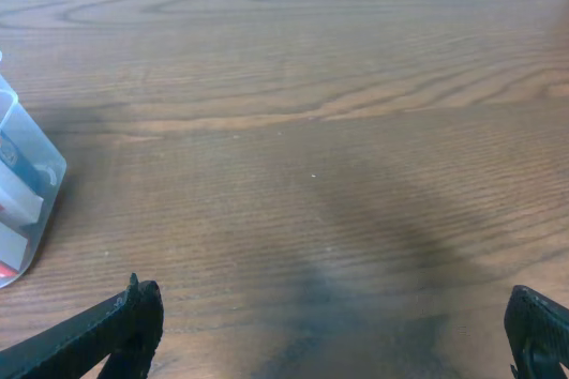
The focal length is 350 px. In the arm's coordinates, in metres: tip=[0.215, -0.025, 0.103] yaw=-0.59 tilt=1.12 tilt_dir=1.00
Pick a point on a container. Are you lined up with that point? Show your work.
Container: pixel (30, 165)
Where the gripper would land if it went straight down: below the image
Offset right in the image ≈ -0.212 m
Offset up in the image ≈ 0.125 m
Image right, in the arm's axes = (cos(yaw), sin(yaw)) = (cos(-0.59), sin(-0.59)) = (0.831, -0.556)
Image up, in the arm's axes = (-sin(yaw), cos(yaw)) = (0.556, 0.831)
Move = offset right × image right + offset up × image up = -0.212 × (0.831, -0.556) + 0.125 × (0.556, 0.831) = (-0.107, 0.222) m
Goal = tip + move = (0.215, -0.025) + (-0.107, 0.222) = (0.108, 0.197) m
Distance to move = √((-0.107)² + 0.222²) = 0.246 m
Lined up (within 0.02 m)? 0.246 ≥ 0.02, so no
